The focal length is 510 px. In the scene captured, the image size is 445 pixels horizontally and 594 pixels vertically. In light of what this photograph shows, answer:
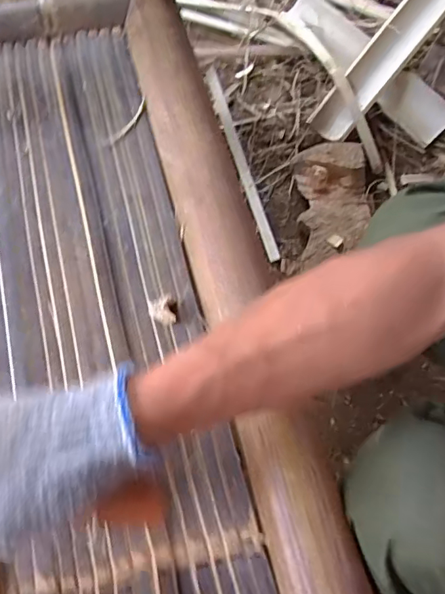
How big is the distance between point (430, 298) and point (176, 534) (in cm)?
22.4

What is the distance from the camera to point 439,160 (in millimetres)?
845

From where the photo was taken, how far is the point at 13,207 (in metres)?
0.434

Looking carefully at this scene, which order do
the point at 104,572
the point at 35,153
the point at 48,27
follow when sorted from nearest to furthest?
the point at 104,572
the point at 35,153
the point at 48,27

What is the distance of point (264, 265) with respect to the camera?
2.548ft

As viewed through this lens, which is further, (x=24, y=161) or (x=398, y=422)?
(x=24, y=161)

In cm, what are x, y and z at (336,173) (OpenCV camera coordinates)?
(17.4, -18.9, 78.5)

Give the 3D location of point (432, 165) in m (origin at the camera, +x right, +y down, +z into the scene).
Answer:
(0.342, -0.215, 0.842)

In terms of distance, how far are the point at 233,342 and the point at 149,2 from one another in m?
0.398

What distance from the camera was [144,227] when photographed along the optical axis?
43.8 cm

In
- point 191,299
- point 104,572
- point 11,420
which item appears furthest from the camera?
point 191,299

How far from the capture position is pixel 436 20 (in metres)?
0.841

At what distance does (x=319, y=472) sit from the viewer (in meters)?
0.357

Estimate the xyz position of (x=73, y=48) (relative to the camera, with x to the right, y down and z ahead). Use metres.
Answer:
(-0.153, -0.254, 0.515)

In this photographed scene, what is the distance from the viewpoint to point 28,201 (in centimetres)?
43.6

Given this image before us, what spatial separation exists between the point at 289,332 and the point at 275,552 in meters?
0.156

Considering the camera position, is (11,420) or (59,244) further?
(59,244)

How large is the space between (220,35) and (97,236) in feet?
2.152

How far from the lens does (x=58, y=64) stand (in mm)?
501

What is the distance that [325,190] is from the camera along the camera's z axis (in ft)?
2.588

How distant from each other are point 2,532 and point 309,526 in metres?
0.193

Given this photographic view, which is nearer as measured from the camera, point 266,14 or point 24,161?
point 24,161

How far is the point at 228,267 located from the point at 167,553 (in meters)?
0.207
